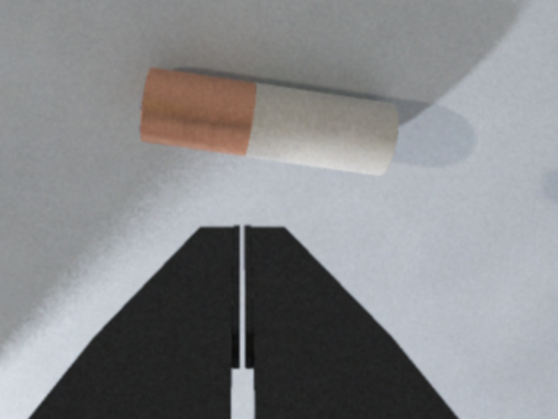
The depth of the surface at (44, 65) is 163 millimeters.
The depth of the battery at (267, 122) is 156 millimeters.
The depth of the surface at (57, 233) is 197 millimeters.
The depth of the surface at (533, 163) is 191 millimeters.
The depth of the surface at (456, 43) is 167 millimeters.
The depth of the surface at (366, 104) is 163 millimeters.
